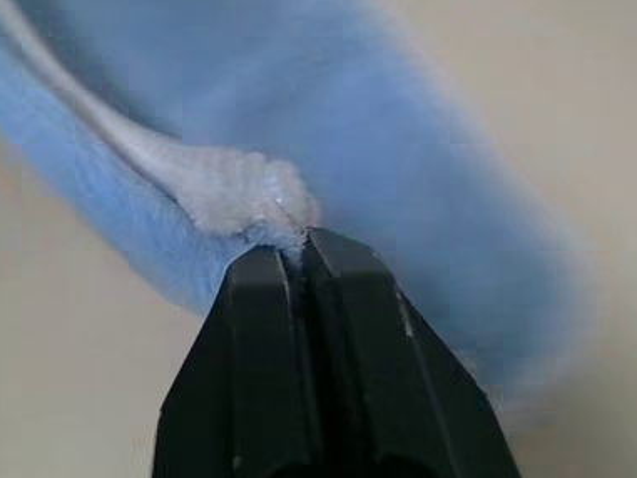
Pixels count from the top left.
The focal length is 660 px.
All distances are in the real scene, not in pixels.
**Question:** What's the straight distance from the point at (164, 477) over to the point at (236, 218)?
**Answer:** Approximately 4.7cm.

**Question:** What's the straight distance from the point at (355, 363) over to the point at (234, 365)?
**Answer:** Approximately 1.2cm.

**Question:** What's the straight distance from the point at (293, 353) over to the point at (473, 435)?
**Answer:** Approximately 1.8cm.

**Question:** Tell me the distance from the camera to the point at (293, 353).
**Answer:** It's about 6.8cm away.

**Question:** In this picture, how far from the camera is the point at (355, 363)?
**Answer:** Looks like 6.5cm.

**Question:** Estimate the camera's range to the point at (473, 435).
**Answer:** About 6.4cm.

